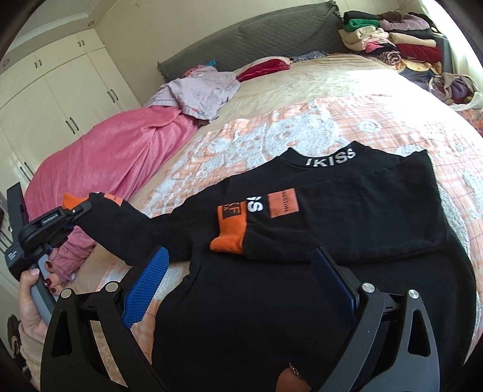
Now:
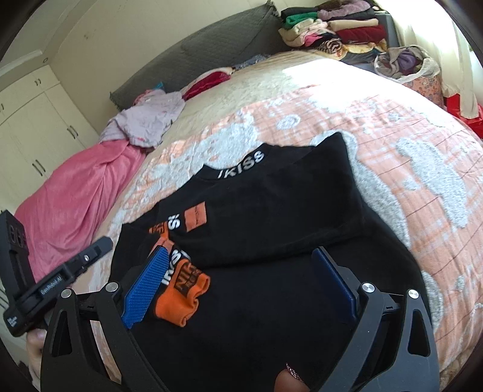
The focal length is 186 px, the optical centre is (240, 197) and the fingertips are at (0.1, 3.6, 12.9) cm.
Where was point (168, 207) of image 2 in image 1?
[242, 186]
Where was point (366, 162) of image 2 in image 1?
[443, 184]
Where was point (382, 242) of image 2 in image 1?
[456, 257]
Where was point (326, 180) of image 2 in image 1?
[418, 192]
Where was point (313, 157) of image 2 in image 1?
[405, 167]
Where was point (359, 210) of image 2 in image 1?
[444, 226]
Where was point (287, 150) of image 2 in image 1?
[378, 153]
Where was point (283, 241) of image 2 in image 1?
[384, 245]
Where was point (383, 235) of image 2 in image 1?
[459, 251]
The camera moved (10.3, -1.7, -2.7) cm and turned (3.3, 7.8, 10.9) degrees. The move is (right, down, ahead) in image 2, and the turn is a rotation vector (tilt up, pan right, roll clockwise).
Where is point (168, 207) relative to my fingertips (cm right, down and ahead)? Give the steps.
Same point in image 1: (242, 186)
Lens distortion: too large to triangulate
Estimated depth ≈ 35.5 cm
Right of the camera ≈ -14.6 cm
Down from the camera ≈ 2.1 cm
From the fingertips = (right, down, depth) - fingertips = (-14.6, 2.1, 35.5) - (0.1, 3.6, 12.9) = (-14.7, -1.5, 22.6) cm
Between the fingers? no
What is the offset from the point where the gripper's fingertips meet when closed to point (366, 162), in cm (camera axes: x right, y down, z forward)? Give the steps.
Same point in image 1: (443, 184)
Lens distortion: too large to triangulate
Estimated depth ≈ 22.7 cm
Right of the camera ≈ 19.0 cm
Down from the camera ≈ -5.3 cm
From the fingertips = (right, down, depth) - fingertips = (19.0, -5.3, 22.7) - (0.1, 3.6, 12.9) = (18.9, -8.9, 9.8) cm
Between the fingers? no
